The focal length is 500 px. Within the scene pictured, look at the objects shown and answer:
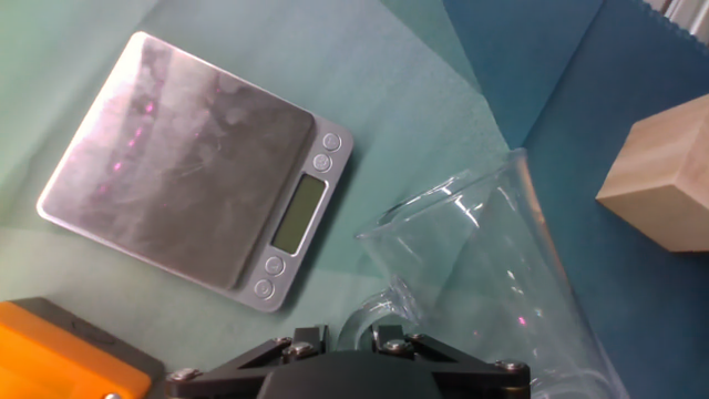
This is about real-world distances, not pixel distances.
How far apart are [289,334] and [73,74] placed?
6.87 inches

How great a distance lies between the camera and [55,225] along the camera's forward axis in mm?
248

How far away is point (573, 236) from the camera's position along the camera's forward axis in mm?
298

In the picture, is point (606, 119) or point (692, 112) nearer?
point (692, 112)

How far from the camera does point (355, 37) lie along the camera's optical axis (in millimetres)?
291

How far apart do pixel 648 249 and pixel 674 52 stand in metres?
0.13

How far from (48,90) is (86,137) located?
40mm

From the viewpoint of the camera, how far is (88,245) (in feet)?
0.82

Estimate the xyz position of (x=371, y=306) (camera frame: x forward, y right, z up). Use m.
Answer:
(0.265, 0.007, -0.059)

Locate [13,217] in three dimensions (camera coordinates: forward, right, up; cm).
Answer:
(24.5, -16.8, -1.1)

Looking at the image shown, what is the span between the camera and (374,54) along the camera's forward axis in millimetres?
292

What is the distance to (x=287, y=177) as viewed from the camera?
10.21 inches

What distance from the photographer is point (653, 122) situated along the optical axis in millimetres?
297

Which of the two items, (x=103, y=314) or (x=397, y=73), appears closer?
(x=103, y=314)

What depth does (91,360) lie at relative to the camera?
19.9cm

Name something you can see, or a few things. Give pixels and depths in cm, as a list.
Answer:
- scale (195,182): 24.8 cm

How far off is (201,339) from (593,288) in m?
0.22

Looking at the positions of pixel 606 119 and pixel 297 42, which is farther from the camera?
pixel 606 119
